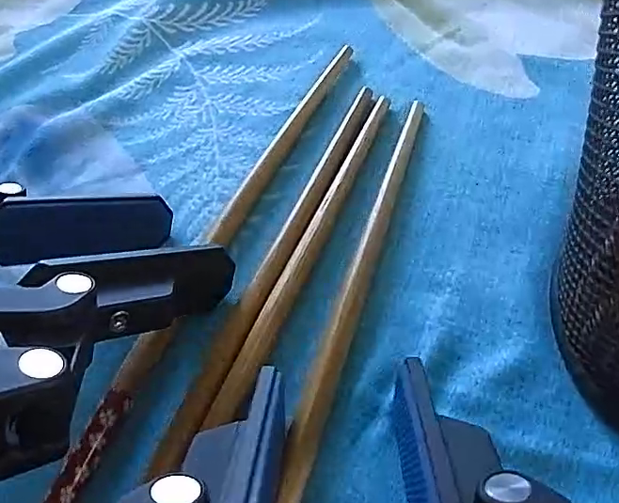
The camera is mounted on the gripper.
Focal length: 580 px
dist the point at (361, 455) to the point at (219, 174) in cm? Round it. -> 10cm
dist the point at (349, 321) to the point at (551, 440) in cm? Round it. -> 6cm
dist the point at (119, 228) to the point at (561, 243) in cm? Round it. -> 12cm
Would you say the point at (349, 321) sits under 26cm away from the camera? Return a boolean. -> true
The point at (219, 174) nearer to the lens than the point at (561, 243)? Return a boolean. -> false
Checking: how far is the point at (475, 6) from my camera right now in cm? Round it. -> 22cm
